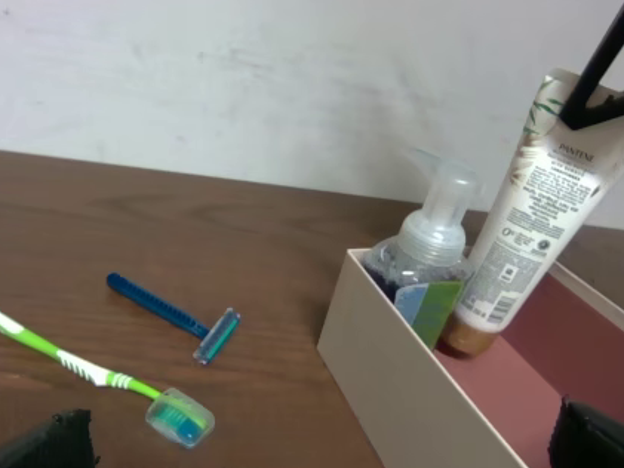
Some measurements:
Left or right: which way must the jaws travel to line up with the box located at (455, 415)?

Right.

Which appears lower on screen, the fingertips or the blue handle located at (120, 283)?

The fingertips.

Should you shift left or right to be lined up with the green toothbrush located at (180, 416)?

Left.

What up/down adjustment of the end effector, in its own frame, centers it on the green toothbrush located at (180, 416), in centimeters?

Down by 14 cm.

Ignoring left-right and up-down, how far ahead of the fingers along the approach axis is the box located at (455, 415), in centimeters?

About 11 cm.

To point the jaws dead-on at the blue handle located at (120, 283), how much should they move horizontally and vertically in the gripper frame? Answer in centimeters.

Left by 15 cm / down by 11 cm.

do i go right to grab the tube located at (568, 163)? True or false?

True.

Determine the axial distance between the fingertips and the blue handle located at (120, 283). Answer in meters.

About 0.26 m.

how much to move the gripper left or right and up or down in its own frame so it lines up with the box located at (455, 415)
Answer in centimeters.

Right by 7 cm / down by 10 cm.

